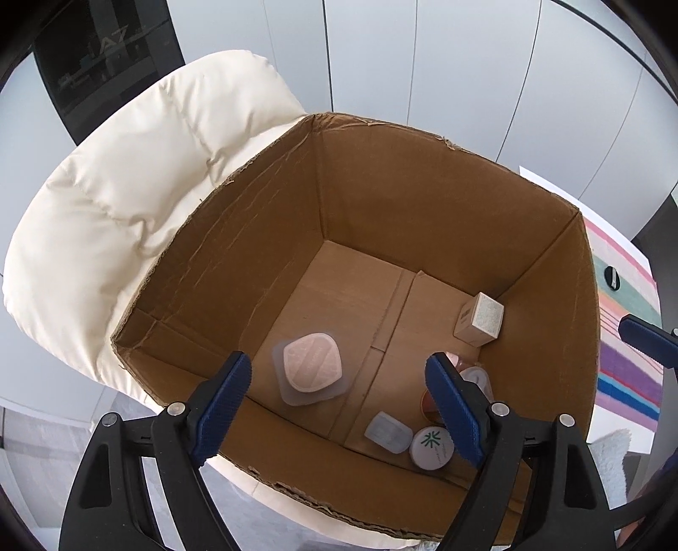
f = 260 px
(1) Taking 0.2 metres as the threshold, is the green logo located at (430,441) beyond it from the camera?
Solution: yep
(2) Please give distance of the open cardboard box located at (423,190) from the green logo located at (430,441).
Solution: 28.3 centimetres
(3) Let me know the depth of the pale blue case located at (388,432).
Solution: 26.2 centimetres
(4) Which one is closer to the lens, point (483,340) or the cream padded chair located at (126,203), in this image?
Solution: the cream padded chair located at (126,203)
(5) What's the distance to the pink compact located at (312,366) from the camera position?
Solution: 27.3 centimetres
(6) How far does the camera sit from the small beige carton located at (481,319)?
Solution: 28.4 centimetres
